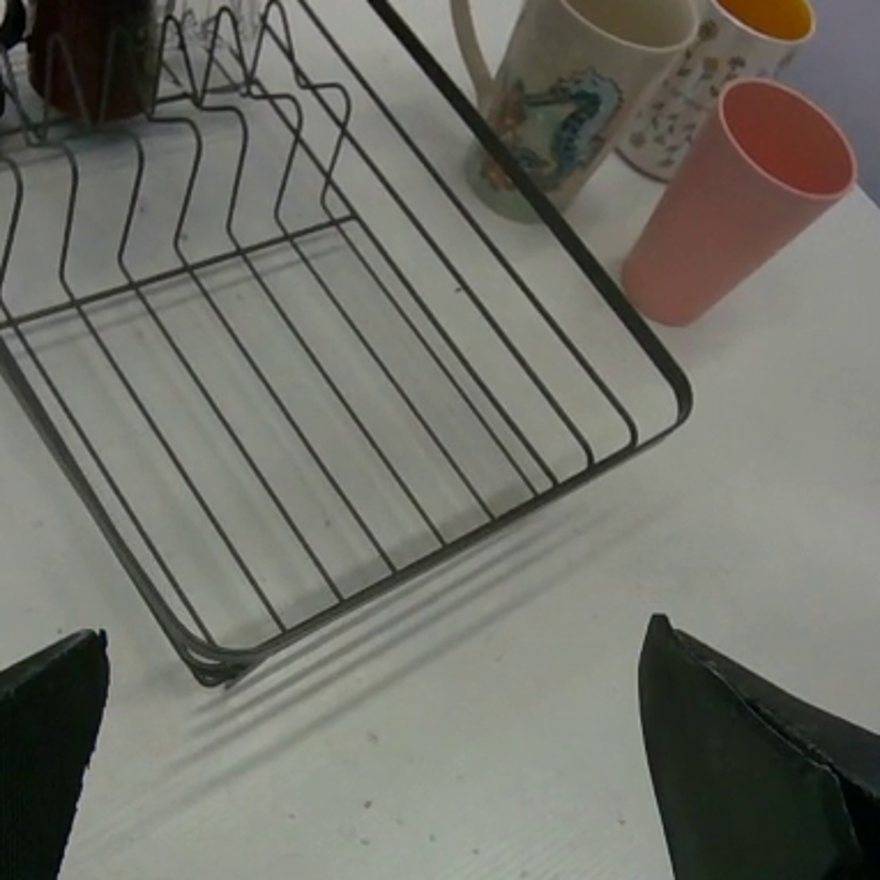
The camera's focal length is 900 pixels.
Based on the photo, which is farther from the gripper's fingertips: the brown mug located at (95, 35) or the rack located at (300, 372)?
the brown mug
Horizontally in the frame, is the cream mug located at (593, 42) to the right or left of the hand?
right
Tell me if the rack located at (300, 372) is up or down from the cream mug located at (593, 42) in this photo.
down
